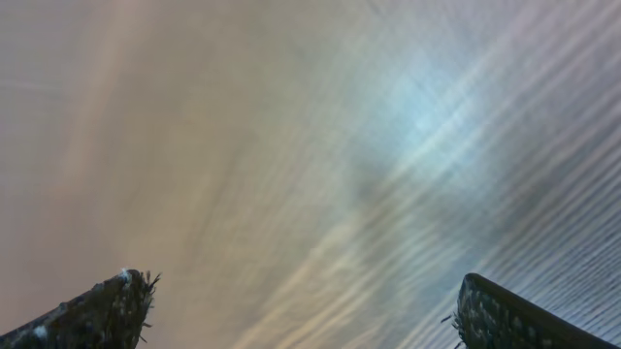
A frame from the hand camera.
Q1. Which is nearer to us in this shot, pixel column 131, row 240 or pixel column 258, row 210? Use a full sentence.
A1. Between pixel column 131, row 240 and pixel column 258, row 210, the one more in the foreground is pixel column 258, row 210.

Q2. depth from camera for pixel column 388, row 175
Use a full sentence.
A2. Pixel column 388, row 175 is at a depth of 0.219 m.

Q3. What's the depth of pixel column 277, row 98 in this frame? Use a full sentence.
A3. The depth of pixel column 277, row 98 is 0.259 m.

Q4. What's the distance from my viewpoint to pixel column 88, row 230? Use a full sentence.
A4. Pixel column 88, row 230 sits 0.411 m from the camera.

Q5. the depth at pixel column 327, row 193? Use a full sentence.
A5. By my estimate, pixel column 327, row 193 is 0.242 m from the camera.

Q6. please estimate depth for pixel column 323, row 175
Use a full sentence.
A6. Measured from the camera, pixel column 323, row 175 is 0.243 m away.

Q7. Distance from pixel column 88, row 230 to pixel column 258, row 210? Use a full sentence.
A7. The straight-line distance between pixel column 258, row 210 and pixel column 88, row 230 is 0.284 m.

